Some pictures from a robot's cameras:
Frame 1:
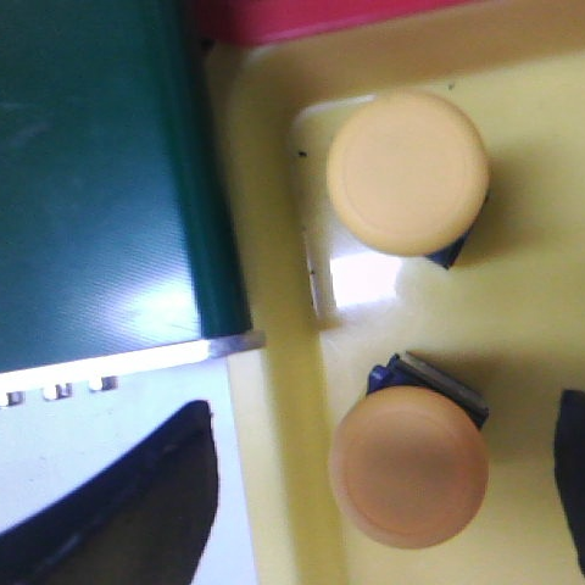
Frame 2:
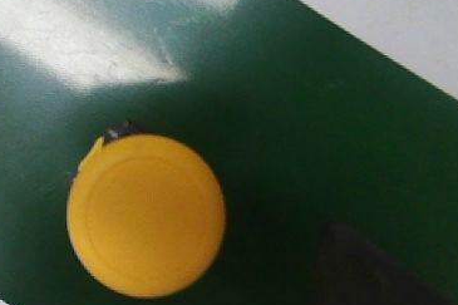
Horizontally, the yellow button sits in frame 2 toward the left.
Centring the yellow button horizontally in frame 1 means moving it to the left.
